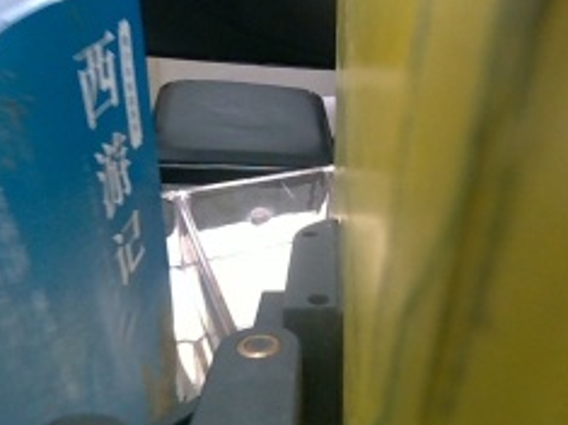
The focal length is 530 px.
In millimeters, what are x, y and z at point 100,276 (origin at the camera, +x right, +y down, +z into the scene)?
(-59, 21, 176)

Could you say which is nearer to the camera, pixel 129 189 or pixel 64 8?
pixel 64 8

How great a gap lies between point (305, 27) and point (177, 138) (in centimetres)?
33.6

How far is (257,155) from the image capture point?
101.5cm

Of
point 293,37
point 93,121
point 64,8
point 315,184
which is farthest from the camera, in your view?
point 293,37

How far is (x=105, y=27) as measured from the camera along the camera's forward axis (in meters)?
0.168

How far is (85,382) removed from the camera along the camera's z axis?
0.153m

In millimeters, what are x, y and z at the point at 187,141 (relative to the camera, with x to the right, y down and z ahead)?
(-184, -137, 1039)

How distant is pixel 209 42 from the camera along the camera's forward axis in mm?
889

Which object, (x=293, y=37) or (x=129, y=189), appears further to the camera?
(x=293, y=37)

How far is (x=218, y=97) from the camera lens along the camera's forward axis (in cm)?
121.5

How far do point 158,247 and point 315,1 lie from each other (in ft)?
2.318

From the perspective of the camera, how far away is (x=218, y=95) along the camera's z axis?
48.51 inches

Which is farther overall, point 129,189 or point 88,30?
point 129,189

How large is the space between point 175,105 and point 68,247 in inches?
41.94

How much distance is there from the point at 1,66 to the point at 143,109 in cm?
8.5

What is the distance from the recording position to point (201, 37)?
88.1 cm

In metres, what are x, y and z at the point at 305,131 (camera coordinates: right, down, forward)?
(0.049, -0.170, 1.116)

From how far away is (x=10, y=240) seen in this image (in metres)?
0.115

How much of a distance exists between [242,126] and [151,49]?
0.266 meters

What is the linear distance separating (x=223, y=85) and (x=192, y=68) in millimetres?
177

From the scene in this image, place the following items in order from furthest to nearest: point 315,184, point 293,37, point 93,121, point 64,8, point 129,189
1. point 293,37
2. point 315,184
3. point 129,189
4. point 93,121
5. point 64,8

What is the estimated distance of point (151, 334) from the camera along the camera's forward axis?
23.6 cm
